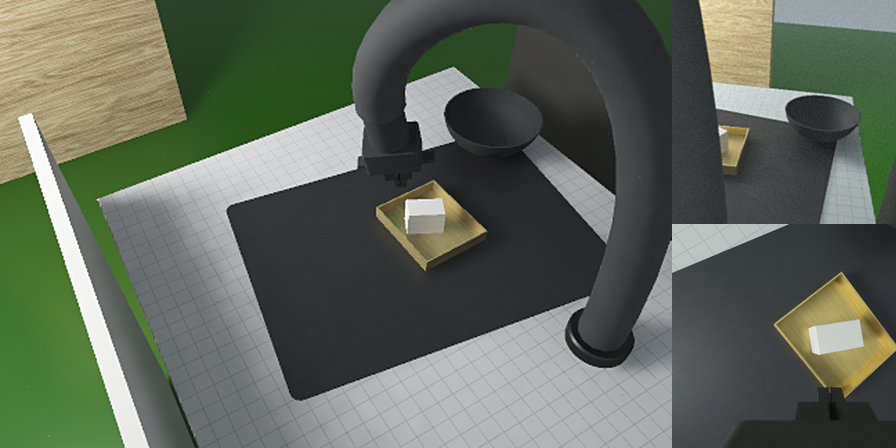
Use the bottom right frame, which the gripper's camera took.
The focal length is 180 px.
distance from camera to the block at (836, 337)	217 mm
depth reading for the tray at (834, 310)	267 mm
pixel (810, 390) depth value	266 mm
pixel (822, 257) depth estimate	272 mm
